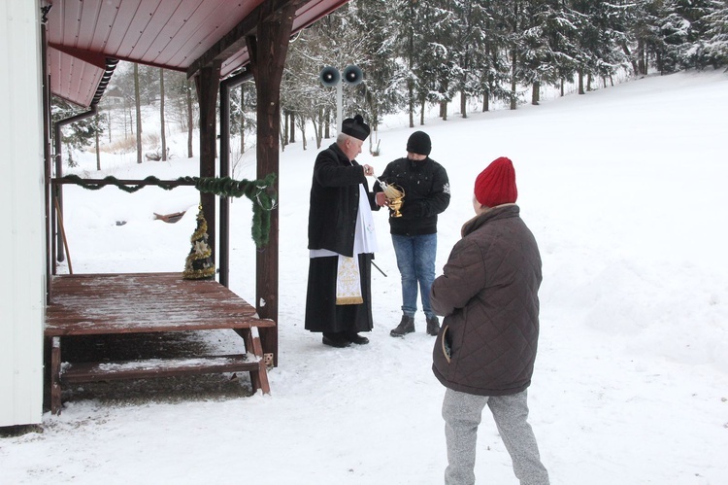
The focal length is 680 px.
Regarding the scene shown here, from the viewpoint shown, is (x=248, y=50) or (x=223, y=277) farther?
(x=223, y=277)

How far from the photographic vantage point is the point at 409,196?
5.96 meters

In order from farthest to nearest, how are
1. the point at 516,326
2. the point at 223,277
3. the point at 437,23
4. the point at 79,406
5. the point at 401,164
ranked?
1. the point at 437,23
2. the point at 223,277
3. the point at 401,164
4. the point at 79,406
5. the point at 516,326

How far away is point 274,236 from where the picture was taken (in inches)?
206

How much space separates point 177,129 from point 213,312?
46942mm

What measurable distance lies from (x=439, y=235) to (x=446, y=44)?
23644 mm

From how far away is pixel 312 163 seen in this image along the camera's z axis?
25.8 m

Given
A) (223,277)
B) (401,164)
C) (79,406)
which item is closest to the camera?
(79,406)

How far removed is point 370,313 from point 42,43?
3312 millimetres

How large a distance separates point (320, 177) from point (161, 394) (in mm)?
1956

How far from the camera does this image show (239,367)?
14.4ft

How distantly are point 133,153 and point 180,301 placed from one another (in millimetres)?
38305

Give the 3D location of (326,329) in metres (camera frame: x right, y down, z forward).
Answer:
(-0.30, 0.71, 5.55)

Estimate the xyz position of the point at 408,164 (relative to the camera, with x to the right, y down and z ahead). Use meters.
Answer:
(0.39, -0.69, 6.04)

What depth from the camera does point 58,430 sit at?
370cm

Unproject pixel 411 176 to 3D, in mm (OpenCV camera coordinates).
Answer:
(411, -577, 5977)

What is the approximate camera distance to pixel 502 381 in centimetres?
257

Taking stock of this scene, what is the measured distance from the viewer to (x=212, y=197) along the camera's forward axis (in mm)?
7871

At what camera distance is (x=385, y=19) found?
99.5 feet

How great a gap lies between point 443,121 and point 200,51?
84.9 feet

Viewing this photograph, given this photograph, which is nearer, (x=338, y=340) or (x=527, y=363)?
(x=527, y=363)

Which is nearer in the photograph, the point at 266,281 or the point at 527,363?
the point at 527,363

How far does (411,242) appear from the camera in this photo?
6.06m
